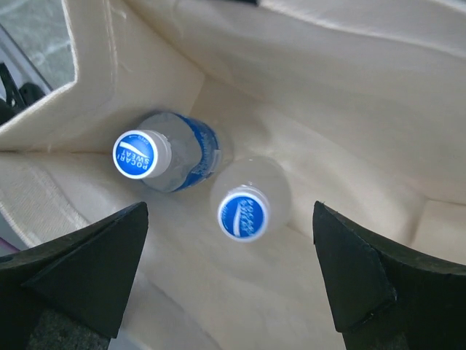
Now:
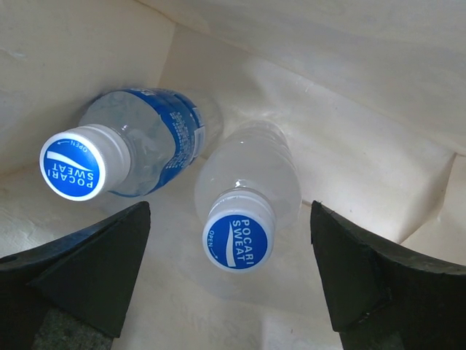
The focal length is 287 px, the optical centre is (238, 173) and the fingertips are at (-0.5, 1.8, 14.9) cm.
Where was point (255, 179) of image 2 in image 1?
[257, 183]
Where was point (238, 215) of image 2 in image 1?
[245, 197]
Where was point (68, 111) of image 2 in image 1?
[132, 117]
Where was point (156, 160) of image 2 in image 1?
[186, 163]
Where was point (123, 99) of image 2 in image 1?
[169, 118]
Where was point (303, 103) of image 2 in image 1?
[300, 146]
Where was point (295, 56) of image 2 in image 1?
[297, 105]
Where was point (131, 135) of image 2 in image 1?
[172, 143]
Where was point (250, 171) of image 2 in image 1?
[255, 178]
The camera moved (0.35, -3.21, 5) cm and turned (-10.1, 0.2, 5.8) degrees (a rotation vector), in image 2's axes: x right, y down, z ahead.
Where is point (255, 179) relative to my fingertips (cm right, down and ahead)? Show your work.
In image 1: (257, 183)
Lens distortion: small
Corrected for the turn = (257, 183) rotated by (10.1, -0.2, -5.8) degrees = (255, 130)
Disparity in y = 130 − 179 = -49 px
Pixels from centre = 130 − 173 = -43 px
Depth = (focal length × move down − pixels from centre × move ahead) / disparity = (287 × (-3.21) − (-43) × 5) / (-49) = (-921.27 − (-215)) / (-49) = -706.27 / (-49) = 14.4 cm
Right of the camera = (x − centre x) × depth / focal length = (255 − 238) × 14.4 / 287 = 0.9 cm
Down from the camera = (y − centre y) × depth / focal length = (179 − 173) × 14.4 / 287 = 0.3 cm
Offset = (right, down, depth) − fingertips = (0.9, 0.3, 14.4) − (-0.5, 1.8, 14.9) = (1.4, -1.5, -0.5) cm
Is that point where the fingertips would close? maybe
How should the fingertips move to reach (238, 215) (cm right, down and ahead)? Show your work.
In image 1: (245, 197)
Lens distortion: small
Corrected for the turn = (245, 197) rotated by (10.1, -0.2, -5.8) degrees = (244, 146)
Disparity in y = 146 − 215 = -69 px
Pixels from centre = 146 − 173 = -27 px
Depth = (focal length × move down − pixels from centre × move ahead) / disparity = (287 × (-3.21) − (-27) × 5) / (-69) = (-921.27 − (-135)) / (-69) = -786.27 / (-69) = 11.4 cm
Right of the camera = (x − centre x) × depth / focal length = (238 − 238) × 11.4 / 287 = 0.0 cm
Down from the camera = (y − centre y) × depth / focal length = (215 − 173) × 11.4 / 287 = 1.7 cm
Offset = (right, down, depth) − fingertips = (0.0, 1.7, 11.4) − (-0.5, 1.8, 14.9) = (0.5, -0.1, -3.5) cm
Is that point where the fingertips would close? no
